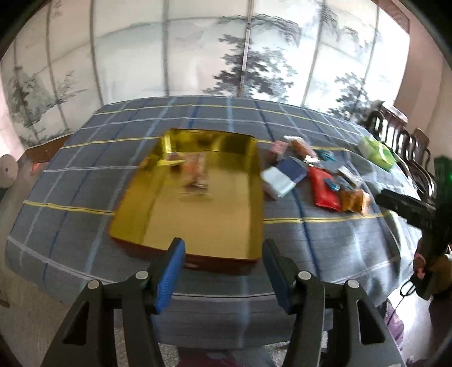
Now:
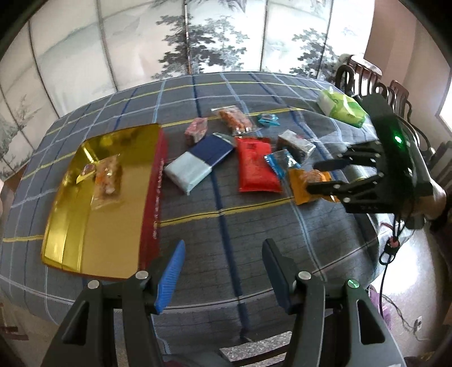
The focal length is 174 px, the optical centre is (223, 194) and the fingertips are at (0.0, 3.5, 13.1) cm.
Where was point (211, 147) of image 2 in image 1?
[291, 167]
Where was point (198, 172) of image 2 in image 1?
[285, 185]
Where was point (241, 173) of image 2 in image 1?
[316, 192]
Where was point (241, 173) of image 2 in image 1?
[315, 193]
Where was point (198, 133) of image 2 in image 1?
[282, 153]
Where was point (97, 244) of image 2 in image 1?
[186, 229]
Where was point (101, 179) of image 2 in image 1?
[193, 169]
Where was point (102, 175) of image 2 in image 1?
[193, 166]
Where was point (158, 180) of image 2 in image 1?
[258, 183]
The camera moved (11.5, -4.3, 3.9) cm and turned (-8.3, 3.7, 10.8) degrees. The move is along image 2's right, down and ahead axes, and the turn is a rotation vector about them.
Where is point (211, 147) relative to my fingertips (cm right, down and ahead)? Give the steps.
Same point in image 1: (291, 167)
Lens distortion: too large to triangulate
Depth by eye ≈ 26.7 cm
Right of the camera ≈ -1.9 cm
Down from the camera ≈ -7.5 cm
From the fingertips = (right, down, depth) − fingertips = (-1.9, -7.5, 26.7) − (0.0, 3.5, 13.1) = (-1.9, -11.0, 13.6) cm
Would closing now pinch that exact spot? no
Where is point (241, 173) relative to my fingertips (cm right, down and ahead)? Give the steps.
Same point in image 1: (316, 192)
Lens distortion: too large to triangulate
Depth by eye ≈ 24.2 cm
Right of the camera ≈ 2.7 cm
Down from the camera ≈ -3.1 cm
From the fingertips = (right, down, depth) − fingertips = (2.7, -3.1, 24.2) − (0.0, 3.5, 13.1) = (2.7, -6.6, 11.1) cm
Would closing now pinch that exact spot? no
